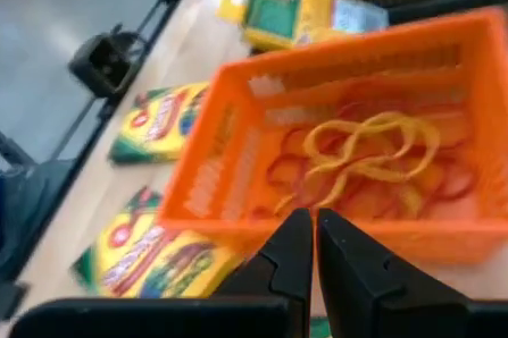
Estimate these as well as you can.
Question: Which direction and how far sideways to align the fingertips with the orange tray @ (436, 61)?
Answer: 7.6 cm right

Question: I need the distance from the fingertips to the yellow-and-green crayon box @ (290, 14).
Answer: 20.7 cm

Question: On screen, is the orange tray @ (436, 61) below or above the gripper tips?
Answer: above

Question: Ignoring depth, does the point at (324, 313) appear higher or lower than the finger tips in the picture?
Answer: lower

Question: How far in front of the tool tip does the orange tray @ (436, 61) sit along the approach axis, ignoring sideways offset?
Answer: 10.8 cm

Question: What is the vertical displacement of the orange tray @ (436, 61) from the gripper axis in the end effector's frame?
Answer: 3.6 cm up

